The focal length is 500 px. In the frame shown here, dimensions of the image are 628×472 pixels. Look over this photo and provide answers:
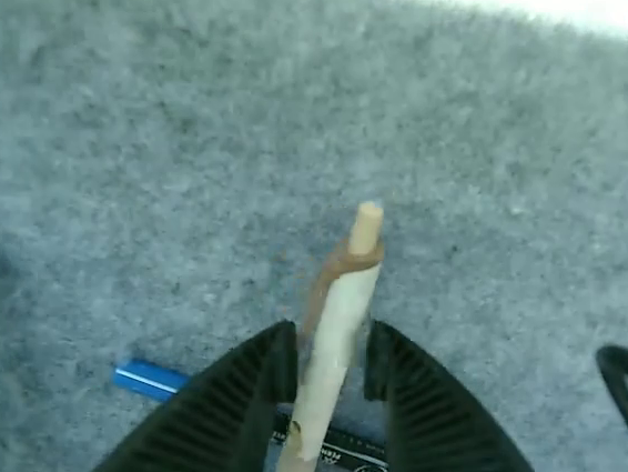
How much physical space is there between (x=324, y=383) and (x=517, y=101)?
83 millimetres

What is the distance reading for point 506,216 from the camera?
5.07 inches

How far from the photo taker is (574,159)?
12.3 cm

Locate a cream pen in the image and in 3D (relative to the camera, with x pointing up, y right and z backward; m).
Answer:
[343,281], at (-0.011, 0.007, -0.119)

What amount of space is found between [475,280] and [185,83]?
0.298 feet

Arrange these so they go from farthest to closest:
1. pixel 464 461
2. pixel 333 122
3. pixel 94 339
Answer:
pixel 94 339 → pixel 333 122 → pixel 464 461

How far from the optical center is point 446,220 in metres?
0.130

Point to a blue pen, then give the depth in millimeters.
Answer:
(150, 380), 150 millimeters

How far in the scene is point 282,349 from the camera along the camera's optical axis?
114 millimetres

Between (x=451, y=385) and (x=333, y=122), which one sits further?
(x=333, y=122)

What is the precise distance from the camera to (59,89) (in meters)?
0.127

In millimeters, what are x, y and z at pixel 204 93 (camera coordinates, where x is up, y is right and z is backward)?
(35, -27, -125)

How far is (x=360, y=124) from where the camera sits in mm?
124

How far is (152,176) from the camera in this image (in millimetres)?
133

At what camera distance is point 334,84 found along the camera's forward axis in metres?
0.121

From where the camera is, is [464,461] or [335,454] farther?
[335,454]

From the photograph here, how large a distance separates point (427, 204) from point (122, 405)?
112 millimetres

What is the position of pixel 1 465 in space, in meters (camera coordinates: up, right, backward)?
(-0.077, -0.105, -0.171)

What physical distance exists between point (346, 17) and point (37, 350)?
13.0 centimetres
